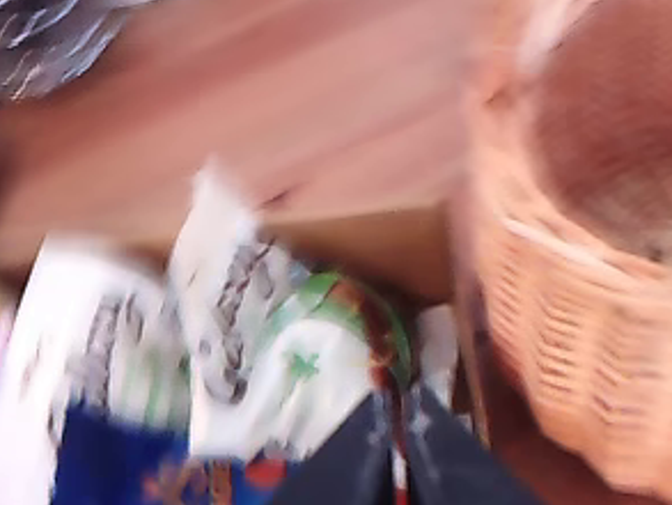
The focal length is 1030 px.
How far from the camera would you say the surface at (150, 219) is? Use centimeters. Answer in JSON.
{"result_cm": 52.3}
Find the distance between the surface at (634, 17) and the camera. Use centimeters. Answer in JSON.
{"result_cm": 44.0}
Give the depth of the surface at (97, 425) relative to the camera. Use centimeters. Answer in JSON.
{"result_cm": 36.2}
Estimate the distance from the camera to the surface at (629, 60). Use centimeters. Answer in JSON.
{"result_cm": 45.9}
